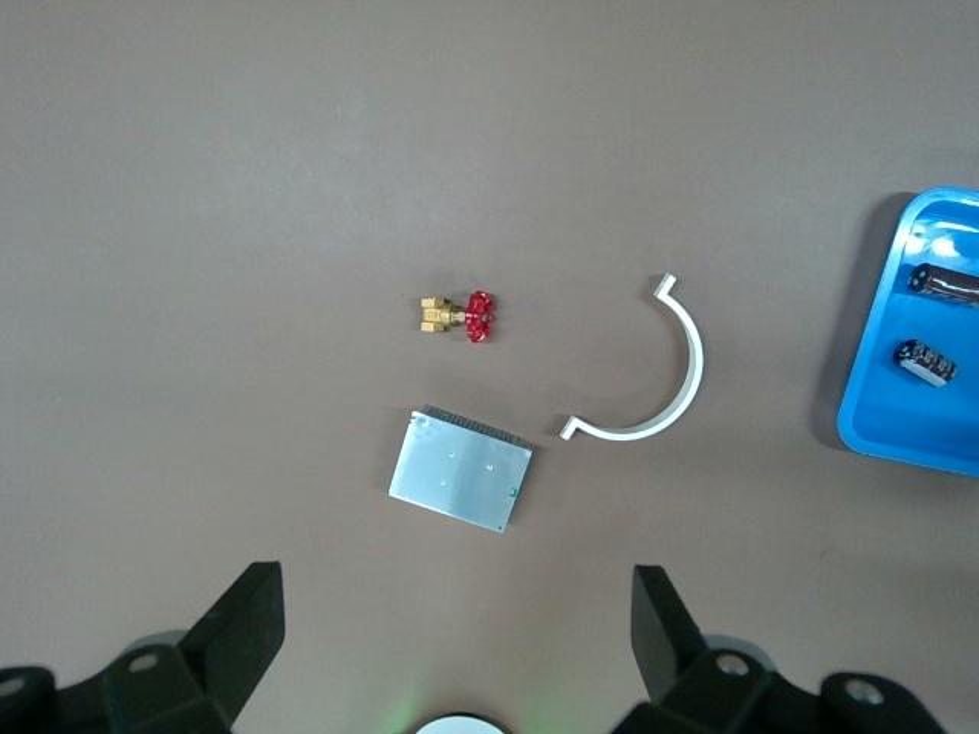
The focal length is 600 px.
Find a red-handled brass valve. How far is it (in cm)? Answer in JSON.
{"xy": [439, 314], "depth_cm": 60.5}
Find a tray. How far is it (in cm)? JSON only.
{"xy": [898, 419], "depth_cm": 61.4}
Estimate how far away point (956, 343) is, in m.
0.59
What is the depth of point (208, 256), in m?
0.64
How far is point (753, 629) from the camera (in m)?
0.67
